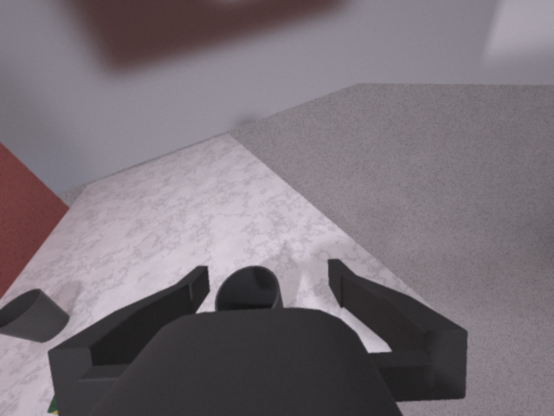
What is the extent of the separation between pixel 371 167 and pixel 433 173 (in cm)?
50.6

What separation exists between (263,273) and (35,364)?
44.2cm

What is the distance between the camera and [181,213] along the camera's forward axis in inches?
25.10

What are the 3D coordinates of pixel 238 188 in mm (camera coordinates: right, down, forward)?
(-126, -64, 679)

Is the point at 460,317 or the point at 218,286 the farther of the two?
the point at 460,317

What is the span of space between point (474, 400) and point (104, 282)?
1.255 m

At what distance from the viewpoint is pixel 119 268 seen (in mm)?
503

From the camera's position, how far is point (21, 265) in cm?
74.5

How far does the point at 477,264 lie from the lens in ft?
3.668

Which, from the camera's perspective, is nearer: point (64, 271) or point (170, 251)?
point (170, 251)

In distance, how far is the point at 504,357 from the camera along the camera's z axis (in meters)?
0.818

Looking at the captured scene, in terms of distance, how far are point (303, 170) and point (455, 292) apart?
169.1 centimetres

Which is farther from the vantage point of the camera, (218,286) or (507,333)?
(507,333)

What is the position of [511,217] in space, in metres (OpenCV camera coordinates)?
(1.453, 0.062, 1.292)

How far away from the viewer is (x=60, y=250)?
629mm

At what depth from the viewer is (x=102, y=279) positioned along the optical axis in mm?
486

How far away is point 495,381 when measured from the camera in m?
0.773

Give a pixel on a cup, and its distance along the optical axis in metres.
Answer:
(249,290), 0.295 metres
